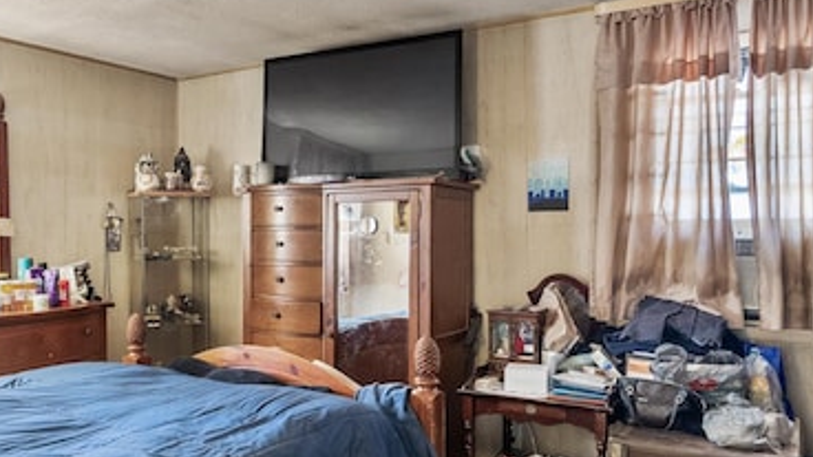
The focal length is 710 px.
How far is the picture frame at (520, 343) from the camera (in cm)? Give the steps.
Opposite edges: (499, 309), (499, 372)
True span ≈ 28.8 cm
Apparent span = 372 − 309 = 63 px
Depth = focal length × true span ÷ apparent span = 710 × 28.8 ÷ 63 = 324.6 cm
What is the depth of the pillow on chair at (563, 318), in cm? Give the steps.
Opposite edges: (560, 283), (560, 353)
True span ≈ 31.7 cm
Apparent span = 353 − 283 = 70 px
Depth = focal length × true span ÷ apparent span = 710 × 31.7 ÷ 70 = 321.5 cm
